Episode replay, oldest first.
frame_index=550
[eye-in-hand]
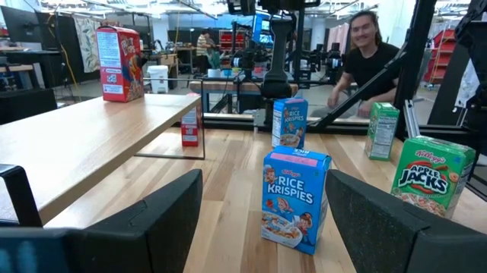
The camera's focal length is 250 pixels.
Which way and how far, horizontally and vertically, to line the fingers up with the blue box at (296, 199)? Aiming the tool tip at the blue box at (296, 199) without moving forward requires 49 mm right and 112 mm down.
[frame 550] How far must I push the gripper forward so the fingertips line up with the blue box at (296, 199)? The along-axis distance from the fingertips to the blue box at (296, 199) works out to 154 mm.
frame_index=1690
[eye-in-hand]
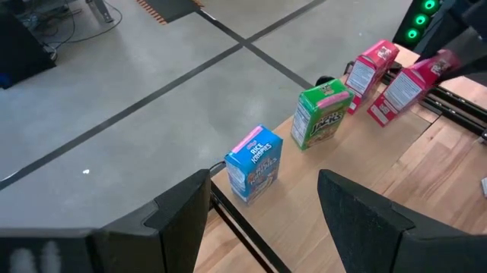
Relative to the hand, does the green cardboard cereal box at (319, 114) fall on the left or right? Aligning the TCP with the green cardboard cereal box at (319, 114) requires a shift to the right.
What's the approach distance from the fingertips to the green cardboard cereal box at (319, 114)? The along-axis distance from the fingertips to the green cardboard cereal box at (319, 114) works out to 272 mm.
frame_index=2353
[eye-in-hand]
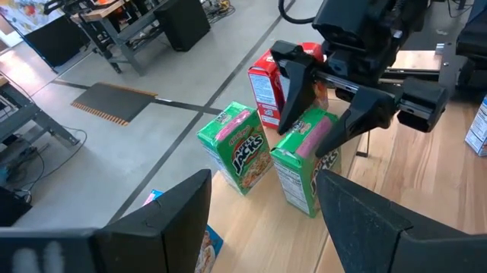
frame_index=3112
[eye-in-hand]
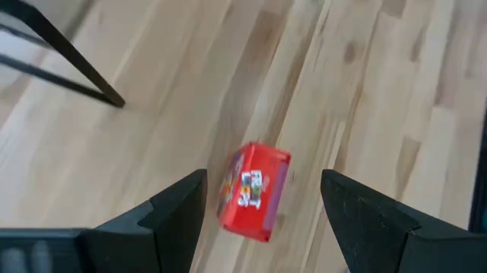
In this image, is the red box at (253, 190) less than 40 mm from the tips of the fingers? no
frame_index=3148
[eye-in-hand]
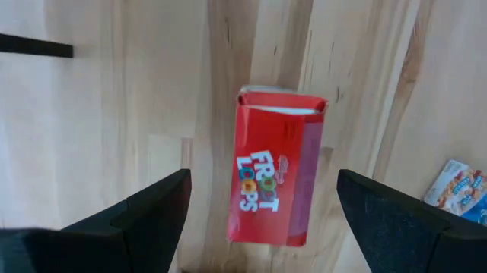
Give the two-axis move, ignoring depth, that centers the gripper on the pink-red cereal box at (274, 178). Depth aside, aligning with the pink-red cereal box at (274, 178) needs a move of 3 mm right and 4 mm up.
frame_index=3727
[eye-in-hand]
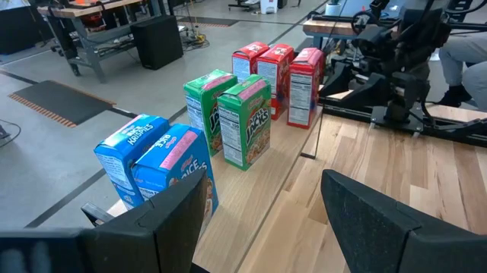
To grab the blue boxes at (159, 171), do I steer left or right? The blue boxes at (159, 171) is positioned to the gripper's left.
